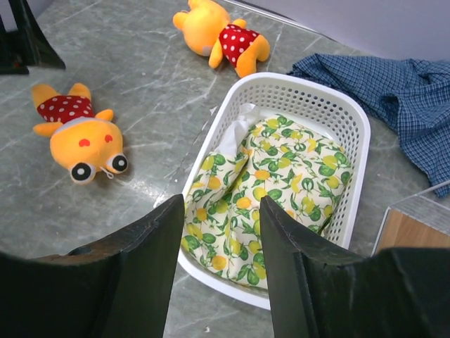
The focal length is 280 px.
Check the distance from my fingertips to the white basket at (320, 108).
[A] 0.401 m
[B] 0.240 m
A

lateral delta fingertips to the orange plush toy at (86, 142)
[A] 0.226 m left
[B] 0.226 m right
A

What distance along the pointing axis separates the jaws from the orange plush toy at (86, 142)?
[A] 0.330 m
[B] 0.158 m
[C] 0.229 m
C

